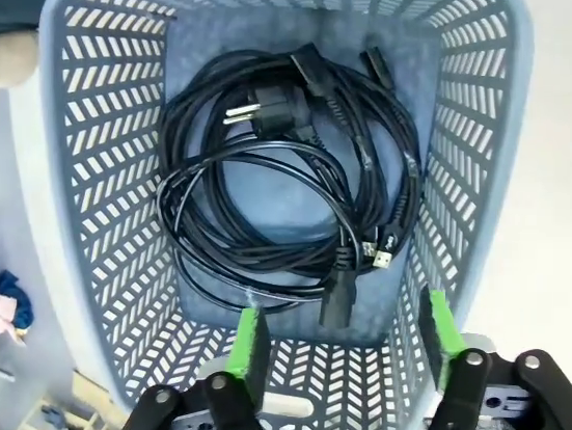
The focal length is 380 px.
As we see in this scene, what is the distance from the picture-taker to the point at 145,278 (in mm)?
286

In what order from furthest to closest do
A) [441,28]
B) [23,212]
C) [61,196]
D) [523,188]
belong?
[23,212], [523,188], [441,28], [61,196]

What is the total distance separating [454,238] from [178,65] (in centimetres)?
22.6

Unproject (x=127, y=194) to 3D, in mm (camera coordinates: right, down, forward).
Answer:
(-111, -15, 249)

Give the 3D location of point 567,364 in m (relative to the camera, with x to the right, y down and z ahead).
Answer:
(0.316, 0.163, 0.313)

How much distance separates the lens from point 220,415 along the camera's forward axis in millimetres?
86

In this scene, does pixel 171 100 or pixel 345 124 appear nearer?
pixel 345 124

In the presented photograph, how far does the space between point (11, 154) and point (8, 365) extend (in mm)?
2000

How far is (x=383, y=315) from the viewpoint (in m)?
0.32

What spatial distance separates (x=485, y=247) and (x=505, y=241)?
153mm

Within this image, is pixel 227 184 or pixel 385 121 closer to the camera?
pixel 385 121

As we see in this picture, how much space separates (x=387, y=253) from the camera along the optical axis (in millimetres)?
267

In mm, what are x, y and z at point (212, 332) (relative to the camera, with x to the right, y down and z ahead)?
(-72, 114, 350)

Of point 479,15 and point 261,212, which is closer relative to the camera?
point 479,15

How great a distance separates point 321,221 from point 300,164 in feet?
0.16

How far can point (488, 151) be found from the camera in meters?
0.15

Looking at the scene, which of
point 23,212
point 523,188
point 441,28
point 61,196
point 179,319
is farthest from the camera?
point 23,212

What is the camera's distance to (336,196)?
0.25 metres

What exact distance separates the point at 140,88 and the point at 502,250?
310 millimetres

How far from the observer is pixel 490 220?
149 millimetres

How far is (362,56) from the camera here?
0.23 metres

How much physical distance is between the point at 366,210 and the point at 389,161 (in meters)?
0.04

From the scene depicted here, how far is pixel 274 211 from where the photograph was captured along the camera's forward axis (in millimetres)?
299
